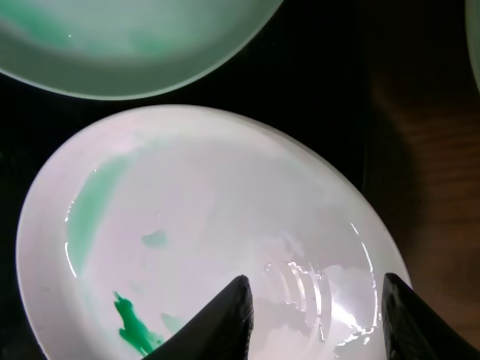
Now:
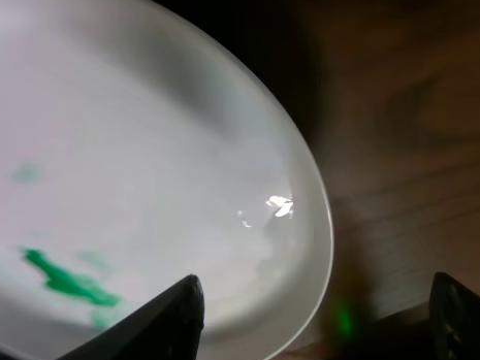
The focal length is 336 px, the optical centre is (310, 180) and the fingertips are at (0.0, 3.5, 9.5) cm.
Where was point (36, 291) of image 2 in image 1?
[110, 335]
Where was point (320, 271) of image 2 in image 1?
out of view
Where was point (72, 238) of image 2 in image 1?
[162, 301]
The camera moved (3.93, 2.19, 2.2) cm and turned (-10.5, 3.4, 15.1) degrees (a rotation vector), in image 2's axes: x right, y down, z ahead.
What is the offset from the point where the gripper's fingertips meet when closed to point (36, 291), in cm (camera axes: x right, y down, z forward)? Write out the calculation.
Match in image 1: (110, 335)
Lens distortion: small
Without the rotation = (110, 335) rotated by (10.5, -3.4, -15.1) degrees = (137, 316)
Disparity in x = 137 - 36 = 101 px
Pixels from centre = 137 - 310 = -173 px
Depth = (focal length * move right - pixels from centre * move ahead) / disparity = (336 * 3.93 - (-173) * 2.2) / 101 = (1320.48 - (-380.6)) / 101 = 1701.08 / 101 = 16.8 cm
Right of the camera: about -13.9 cm
Down from the camera: about 5.6 cm
Offset = (right, down, depth) - fingertips = (-13.9, 5.6, 16.8) - (0.0, 3.5, 9.5) = (-13.9, 2.1, 7.3) cm
If I closed now, would that point be between the fingertips? no
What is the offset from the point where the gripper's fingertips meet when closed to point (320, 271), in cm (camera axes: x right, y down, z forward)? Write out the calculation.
Match in image 1: out of view, so can't triangulate
Depth by eye: about 14.3 cm
Right of the camera = (x - centre x) * depth / focal length = (320 - 310) * 14.3 / 336 = 0.4 cm
Down from the camera = (y - centre y) * depth / focal length = (271 - 180) * 14.3 / 336 = 3.9 cm
Offset = (right, down, depth) - fingertips = (0.4, 3.9, 14.3) - (0.0, 3.5, 9.5) = (0.4, 0.4, 4.8) cm
If I closed now, would that point be between the fingertips? no
